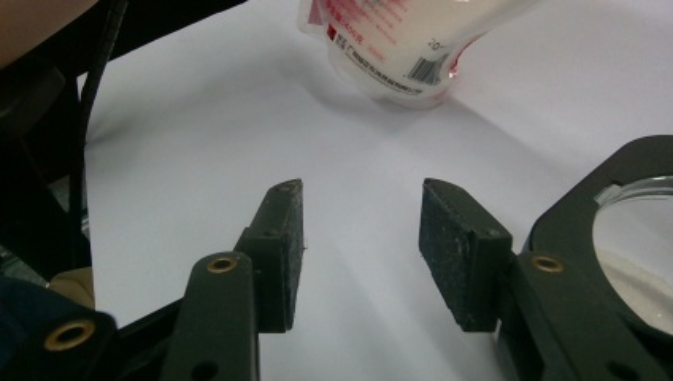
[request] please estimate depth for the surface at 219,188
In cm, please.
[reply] About 25.4 cm.
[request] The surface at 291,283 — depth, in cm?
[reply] Depth: 8.1 cm.
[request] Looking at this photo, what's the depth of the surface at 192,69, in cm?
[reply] Approximately 36.3 cm.
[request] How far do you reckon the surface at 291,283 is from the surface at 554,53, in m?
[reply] It's about 0.288 m.
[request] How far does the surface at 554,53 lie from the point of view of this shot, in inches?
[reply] 10.5 in from the camera.
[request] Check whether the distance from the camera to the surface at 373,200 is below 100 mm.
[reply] No.
